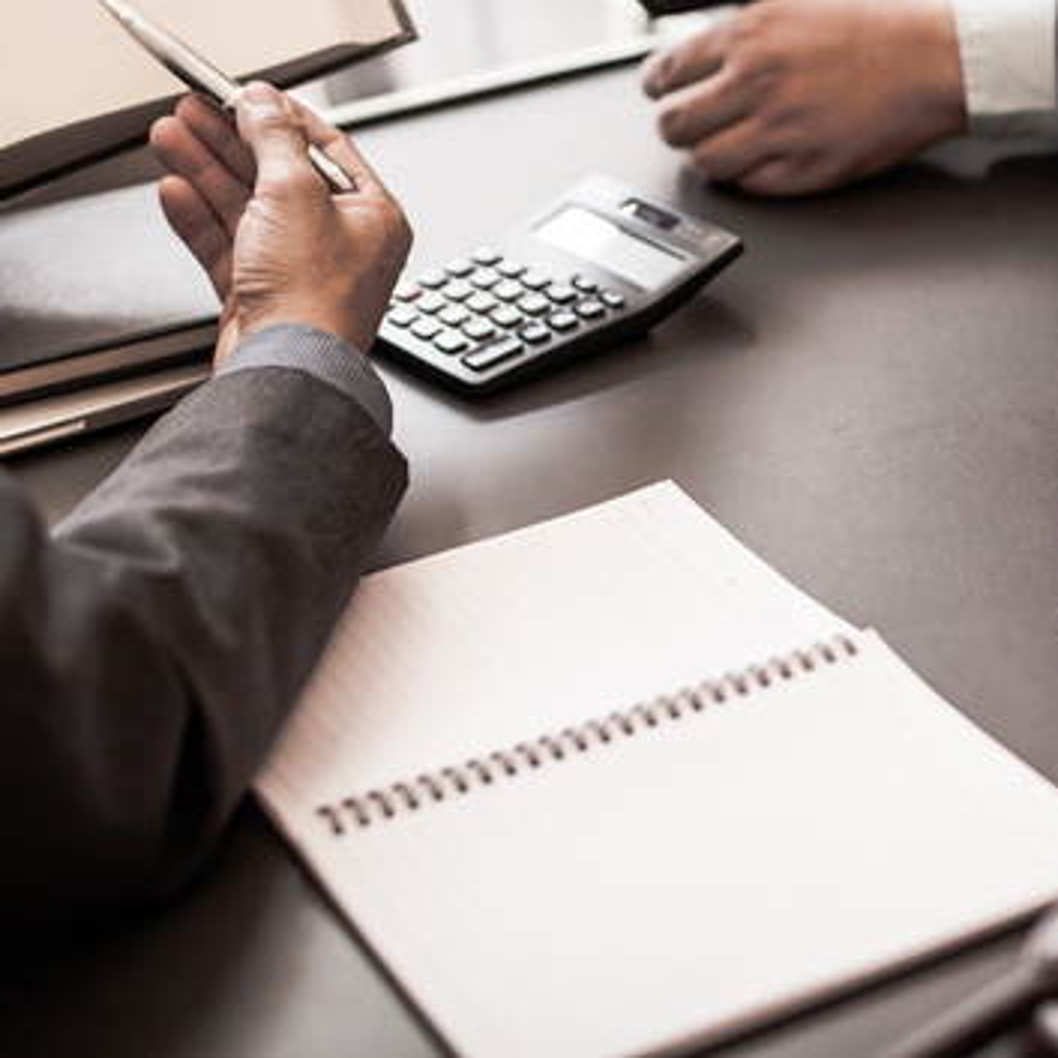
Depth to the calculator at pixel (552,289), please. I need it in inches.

37.4

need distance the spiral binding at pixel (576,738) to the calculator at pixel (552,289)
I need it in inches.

9.3

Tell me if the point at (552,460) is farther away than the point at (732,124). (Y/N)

N.

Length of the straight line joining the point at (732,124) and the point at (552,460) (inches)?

8.1

